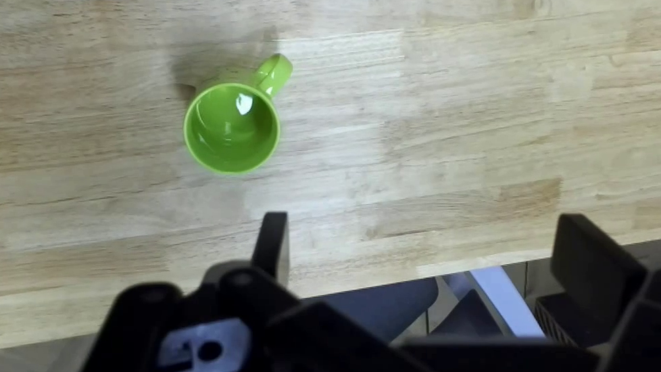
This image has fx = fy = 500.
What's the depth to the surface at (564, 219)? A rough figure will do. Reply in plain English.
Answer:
From the lens, the surface at (564, 219) is about 158 mm away.
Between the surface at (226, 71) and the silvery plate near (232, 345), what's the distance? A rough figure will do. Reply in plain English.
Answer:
Taking depth into account, the surface at (226, 71) and the silvery plate near (232, 345) are 396 mm apart.
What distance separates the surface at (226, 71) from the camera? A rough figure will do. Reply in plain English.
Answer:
The range from the camera to the surface at (226, 71) is 476 mm.
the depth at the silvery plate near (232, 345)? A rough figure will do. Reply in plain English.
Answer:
Along the camera's viewing axis, the silvery plate near (232, 345) is 117 mm out.
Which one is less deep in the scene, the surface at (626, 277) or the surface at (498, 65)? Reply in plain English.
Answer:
Of the two, the surface at (626, 277) and the surface at (498, 65), the one nearest the camera is the surface at (626, 277).
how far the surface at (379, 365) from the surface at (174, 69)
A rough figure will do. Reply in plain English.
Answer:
A straight line from the surface at (379, 365) to the surface at (174, 69) would be 478 mm long.
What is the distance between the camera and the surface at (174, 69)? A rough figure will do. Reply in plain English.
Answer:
The depth of the surface at (174, 69) is 504 mm.
